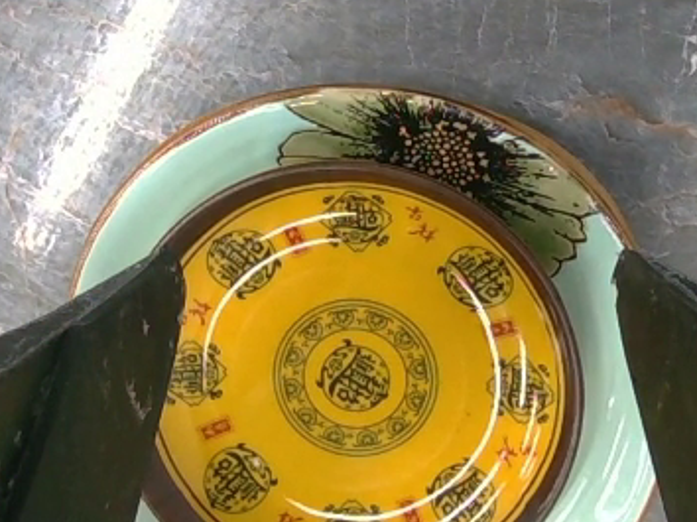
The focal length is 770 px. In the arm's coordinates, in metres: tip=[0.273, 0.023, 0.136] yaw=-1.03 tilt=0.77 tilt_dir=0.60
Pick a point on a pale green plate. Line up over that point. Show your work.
Pale green plate: pixel (505, 164)
Where the gripper would land: (417, 203)
Gap right in the picture ≈ 0.027 m
Gap up in the picture ≈ 0.012 m
Picture right, in the arm's axes = (cos(yaw), sin(yaw)) = (cos(-1.03), sin(-1.03)) = (0.515, -0.857)
Picture up, in the arm's axes = (-sin(yaw), cos(yaw)) = (0.857, 0.515)
Move = gap right * picture right + gap up * picture up = 0.027 * (0.515, -0.857) + 0.012 * (0.857, 0.515) = (0.024, -0.017) m
Target = tip + move = (0.273, 0.023) + (0.024, -0.017) = (0.297, 0.006) m
Length of the move = sqrt(0.024^2 + (-0.017)^2) = 0.029 m
Lined up before the move (within 0.02 m)? 0.029 >= 0.02, so no
